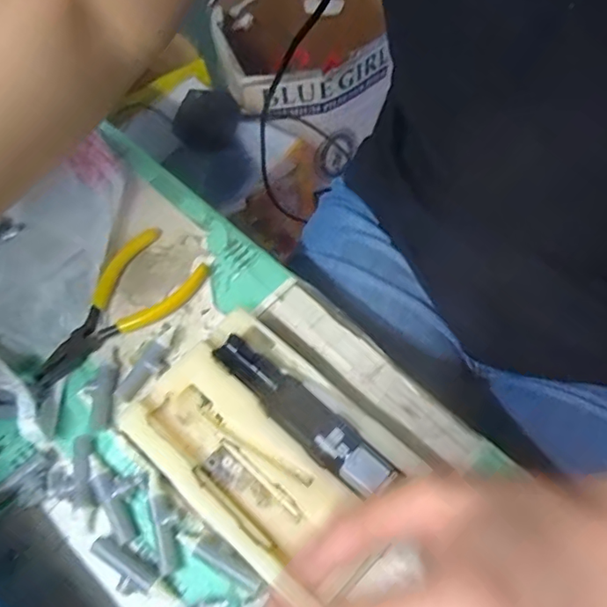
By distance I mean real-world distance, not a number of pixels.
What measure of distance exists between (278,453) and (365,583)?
11.6 centimetres

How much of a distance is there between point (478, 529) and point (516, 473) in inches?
5.22

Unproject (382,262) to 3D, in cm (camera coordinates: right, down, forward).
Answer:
(5.7, -3.0, 38.2)

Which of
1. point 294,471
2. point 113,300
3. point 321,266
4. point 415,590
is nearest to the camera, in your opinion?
point 415,590

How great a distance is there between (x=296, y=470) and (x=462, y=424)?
94mm

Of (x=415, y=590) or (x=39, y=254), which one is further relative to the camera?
(x=39, y=254)

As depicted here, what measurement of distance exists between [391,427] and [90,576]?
0.17 meters

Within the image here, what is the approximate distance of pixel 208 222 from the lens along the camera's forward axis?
355 mm

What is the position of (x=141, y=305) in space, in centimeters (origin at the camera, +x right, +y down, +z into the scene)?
(-9.9, 0.2, 32.7)

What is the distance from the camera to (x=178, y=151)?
798 mm

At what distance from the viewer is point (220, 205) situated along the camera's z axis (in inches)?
27.21

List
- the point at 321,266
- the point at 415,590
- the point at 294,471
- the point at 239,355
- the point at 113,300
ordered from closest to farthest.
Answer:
1. the point at 415,590
2. the point at 294,471
3. the point at 239,355
4. the point at 113,300
5. the point at 321,266

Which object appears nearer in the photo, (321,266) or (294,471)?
(294,471)

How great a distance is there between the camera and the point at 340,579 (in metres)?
0.15

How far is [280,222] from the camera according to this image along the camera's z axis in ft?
2.68

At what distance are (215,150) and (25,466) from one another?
0.59 m

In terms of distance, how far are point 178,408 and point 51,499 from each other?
0.257ft

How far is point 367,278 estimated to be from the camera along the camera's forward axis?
373 millimetres

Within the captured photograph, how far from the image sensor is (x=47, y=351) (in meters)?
0.32

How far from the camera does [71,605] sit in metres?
0.25

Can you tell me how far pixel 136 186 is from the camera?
1.201ft

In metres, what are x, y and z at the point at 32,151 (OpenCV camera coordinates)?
(-0.135, -0.075, 0.272)
